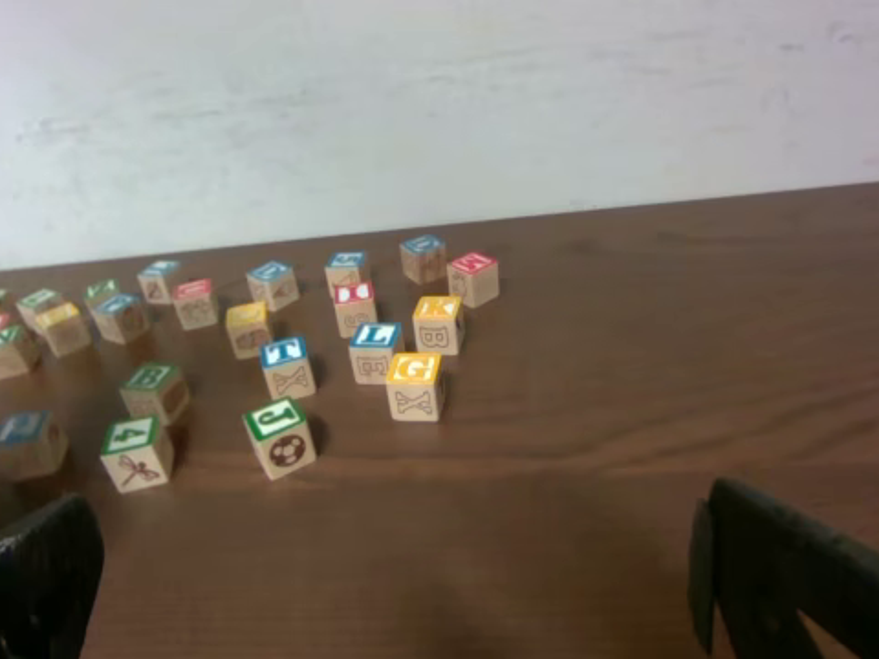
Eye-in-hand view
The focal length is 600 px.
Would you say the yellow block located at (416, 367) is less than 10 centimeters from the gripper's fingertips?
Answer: No
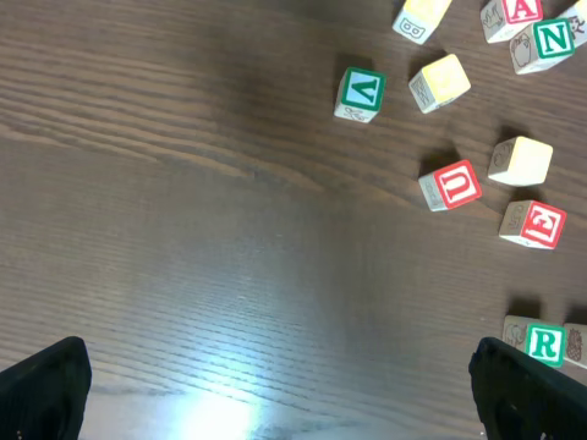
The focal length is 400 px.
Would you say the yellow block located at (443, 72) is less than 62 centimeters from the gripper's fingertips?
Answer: Yes
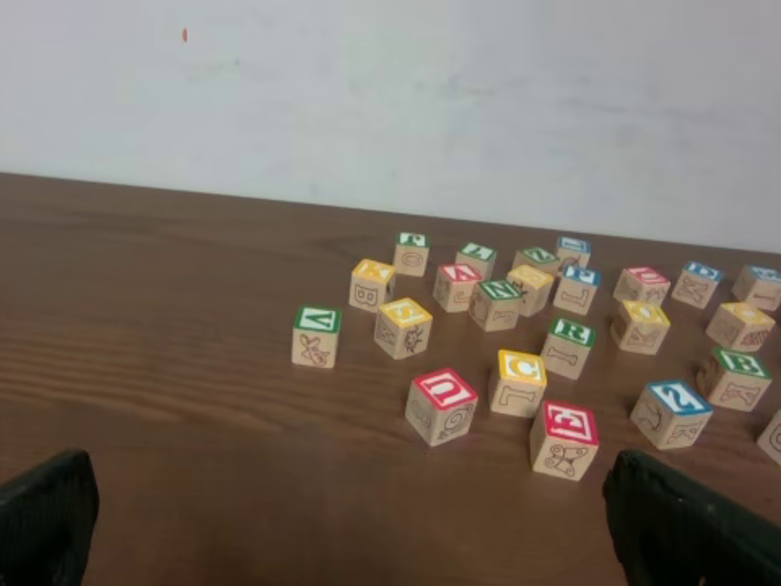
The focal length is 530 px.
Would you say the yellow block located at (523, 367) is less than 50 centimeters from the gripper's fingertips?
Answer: Yes
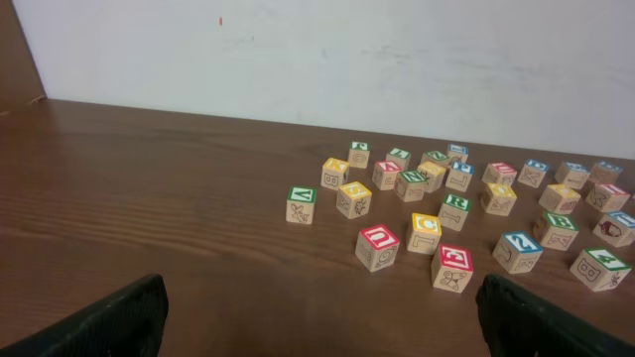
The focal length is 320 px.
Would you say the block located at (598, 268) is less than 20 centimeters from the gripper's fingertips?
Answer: No
